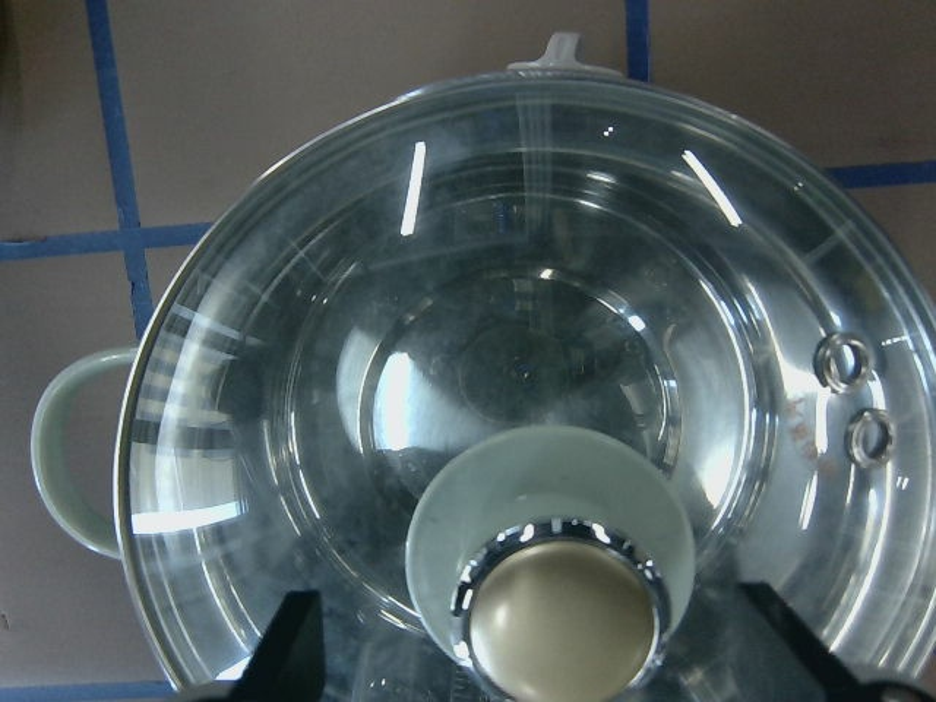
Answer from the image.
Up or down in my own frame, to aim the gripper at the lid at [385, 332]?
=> Up.
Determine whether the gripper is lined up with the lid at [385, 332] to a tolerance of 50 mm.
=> Nope.
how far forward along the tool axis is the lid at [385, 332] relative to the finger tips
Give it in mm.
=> ~118 mm.
